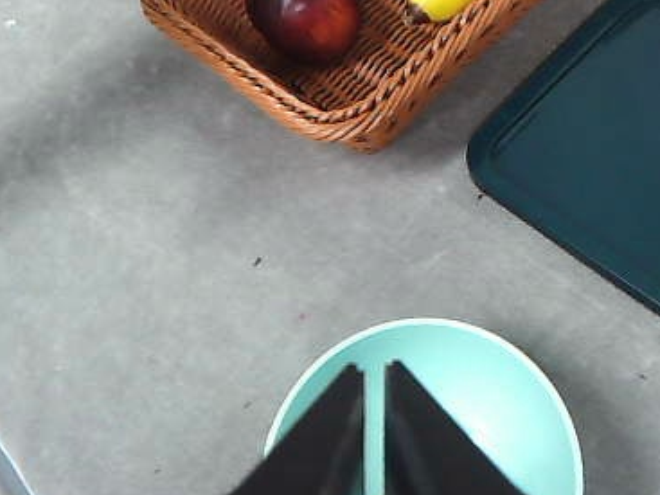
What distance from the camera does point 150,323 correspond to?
43.2cm

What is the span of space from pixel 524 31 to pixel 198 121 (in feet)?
0.66

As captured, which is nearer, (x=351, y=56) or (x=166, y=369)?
(x=166, y=369)

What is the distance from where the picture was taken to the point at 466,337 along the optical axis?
1.057 ft

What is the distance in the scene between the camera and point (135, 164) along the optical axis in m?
0.49

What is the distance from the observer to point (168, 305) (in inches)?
17.10

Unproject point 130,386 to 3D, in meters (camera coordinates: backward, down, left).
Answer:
(-0.417, 0.069, 0.099)

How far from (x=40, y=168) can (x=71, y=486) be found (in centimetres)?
20.3

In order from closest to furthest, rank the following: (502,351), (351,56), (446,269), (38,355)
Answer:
(502,351) → (446,269) → (38,355) → (351,56)

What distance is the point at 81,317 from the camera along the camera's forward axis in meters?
0.45

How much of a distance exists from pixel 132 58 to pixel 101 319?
0.19 m

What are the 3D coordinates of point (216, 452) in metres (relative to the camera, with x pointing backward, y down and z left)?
(-0.387, 0.095, 0.052)

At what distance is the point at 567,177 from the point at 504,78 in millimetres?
78

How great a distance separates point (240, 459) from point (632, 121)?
0.26 meters

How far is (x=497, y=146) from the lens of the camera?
421 millimetres

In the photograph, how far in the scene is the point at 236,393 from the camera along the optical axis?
39.9 cm

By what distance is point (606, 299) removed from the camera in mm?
370

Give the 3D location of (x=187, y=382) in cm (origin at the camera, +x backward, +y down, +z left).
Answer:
(-40.9, 6.6, 7.0)

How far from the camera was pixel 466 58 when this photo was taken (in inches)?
17.45

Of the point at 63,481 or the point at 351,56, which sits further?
the point at 351,56

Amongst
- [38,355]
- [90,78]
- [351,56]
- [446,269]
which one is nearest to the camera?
[446,269]

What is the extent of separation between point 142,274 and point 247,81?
121 mm

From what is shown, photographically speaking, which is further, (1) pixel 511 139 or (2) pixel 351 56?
(2) pixel 351 56
